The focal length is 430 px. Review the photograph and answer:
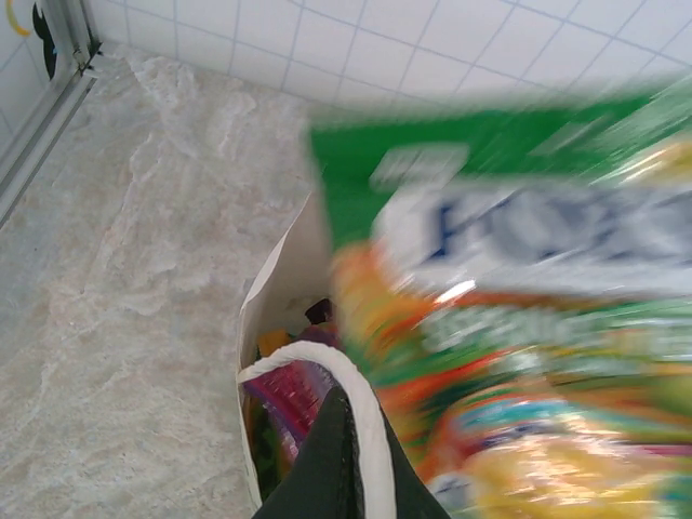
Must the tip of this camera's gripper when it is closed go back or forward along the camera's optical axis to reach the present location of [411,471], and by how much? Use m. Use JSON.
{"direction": "back", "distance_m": 0.035}

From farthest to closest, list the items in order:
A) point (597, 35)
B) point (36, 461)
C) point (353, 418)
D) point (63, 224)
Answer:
point (597, 35) → point (63, 224) → point (36, 461) → point (353, 418)

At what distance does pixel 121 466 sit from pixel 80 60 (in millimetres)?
493

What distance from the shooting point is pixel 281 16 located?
19.95 inches

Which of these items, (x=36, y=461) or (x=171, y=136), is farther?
(x=171, y=136)

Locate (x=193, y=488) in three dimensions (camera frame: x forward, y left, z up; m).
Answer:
(0.339, 0.123, -0.183)

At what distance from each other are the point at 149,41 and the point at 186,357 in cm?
42.5

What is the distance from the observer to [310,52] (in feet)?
1.782

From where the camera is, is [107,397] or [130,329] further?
[130,329]

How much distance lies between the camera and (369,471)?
0.197 feet

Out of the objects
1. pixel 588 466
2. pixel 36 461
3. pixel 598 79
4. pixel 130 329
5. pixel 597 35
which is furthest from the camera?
pixel 598 79

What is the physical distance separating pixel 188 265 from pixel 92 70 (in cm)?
29.8

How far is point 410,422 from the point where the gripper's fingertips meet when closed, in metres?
0.036

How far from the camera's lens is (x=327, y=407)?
0.265ft

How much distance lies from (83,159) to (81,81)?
12.9cm

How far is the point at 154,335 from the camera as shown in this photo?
0.385 m

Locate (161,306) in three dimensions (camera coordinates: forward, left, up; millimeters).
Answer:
(399, 173, -42)

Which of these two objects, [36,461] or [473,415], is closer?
[473,415]

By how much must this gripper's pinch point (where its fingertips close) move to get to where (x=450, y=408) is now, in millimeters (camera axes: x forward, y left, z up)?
(25, -29, -9)

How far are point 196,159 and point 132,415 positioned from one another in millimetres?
280

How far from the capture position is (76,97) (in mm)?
487

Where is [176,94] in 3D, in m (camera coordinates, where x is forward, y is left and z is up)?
(0.523, 0.209, 0.207)

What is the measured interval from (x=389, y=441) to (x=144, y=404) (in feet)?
1.154

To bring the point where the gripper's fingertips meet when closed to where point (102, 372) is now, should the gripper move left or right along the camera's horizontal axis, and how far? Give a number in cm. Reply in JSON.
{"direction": "left", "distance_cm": 20.9}

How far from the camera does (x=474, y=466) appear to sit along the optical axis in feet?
0.380

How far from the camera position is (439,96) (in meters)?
0.581

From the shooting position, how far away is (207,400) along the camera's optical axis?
372 mm
